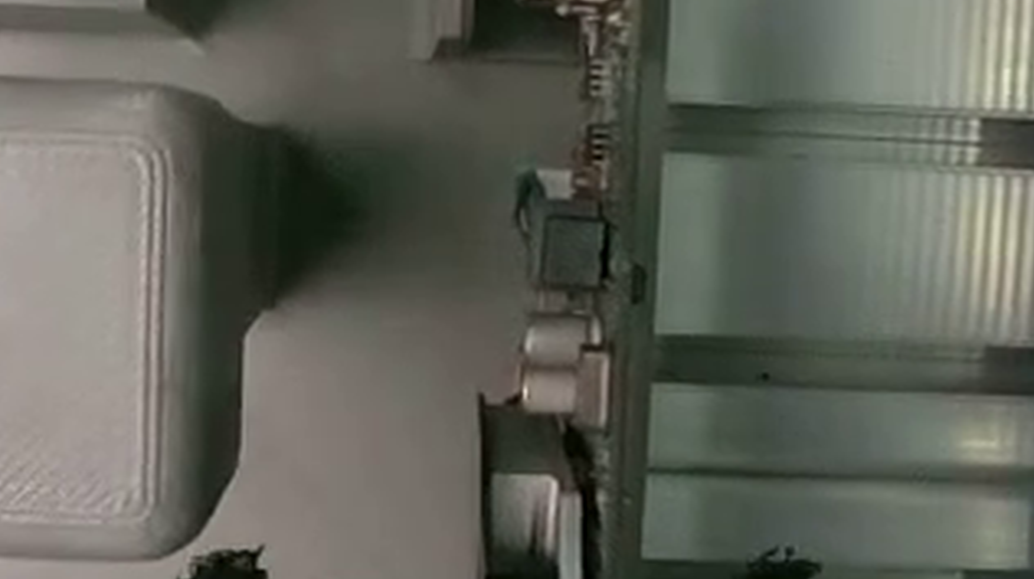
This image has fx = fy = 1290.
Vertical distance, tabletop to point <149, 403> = 14.2 centimetres
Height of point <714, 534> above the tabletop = 0.0 centimetres
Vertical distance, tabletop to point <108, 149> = 14.2 centimetres
